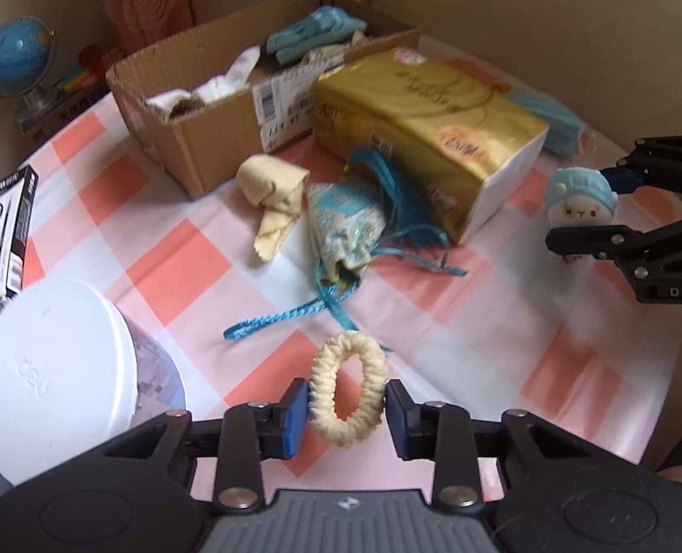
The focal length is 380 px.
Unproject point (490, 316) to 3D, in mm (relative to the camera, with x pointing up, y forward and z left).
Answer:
(-22, 204, -87)

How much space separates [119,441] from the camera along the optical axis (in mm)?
71

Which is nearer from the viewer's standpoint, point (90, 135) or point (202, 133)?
point (202, 133)

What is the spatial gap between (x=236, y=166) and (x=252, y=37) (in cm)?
16.4

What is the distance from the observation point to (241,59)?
0.856ft

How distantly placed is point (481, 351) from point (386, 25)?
11.35 inches

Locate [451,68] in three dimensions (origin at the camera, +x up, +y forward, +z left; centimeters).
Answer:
(15.3, 23.4, -7.9)

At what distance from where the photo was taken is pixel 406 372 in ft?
0.619

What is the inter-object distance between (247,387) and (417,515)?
0.148 m

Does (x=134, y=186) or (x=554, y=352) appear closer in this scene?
(x=554, y=352)

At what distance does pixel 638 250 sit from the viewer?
0.479 feet

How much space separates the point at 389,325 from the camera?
7.95 inches

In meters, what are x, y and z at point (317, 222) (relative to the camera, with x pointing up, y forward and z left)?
(0.031, 0.211, 0.013)

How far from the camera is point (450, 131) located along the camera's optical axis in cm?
19.3

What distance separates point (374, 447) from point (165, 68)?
13.04 inches

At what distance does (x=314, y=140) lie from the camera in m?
0.273

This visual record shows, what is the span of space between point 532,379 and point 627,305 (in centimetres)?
10.5

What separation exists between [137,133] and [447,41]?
14.16 inches

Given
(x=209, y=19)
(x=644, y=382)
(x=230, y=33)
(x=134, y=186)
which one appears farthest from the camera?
(x=209, y=19)

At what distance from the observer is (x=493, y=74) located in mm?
345

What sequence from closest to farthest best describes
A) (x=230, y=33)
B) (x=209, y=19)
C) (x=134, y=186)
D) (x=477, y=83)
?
(x=477, y=83), (x=134, y=186), (x=230, y=33), (x=209, y=19)

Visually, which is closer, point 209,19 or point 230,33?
point 230,33

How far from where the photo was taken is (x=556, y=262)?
22.3 cm
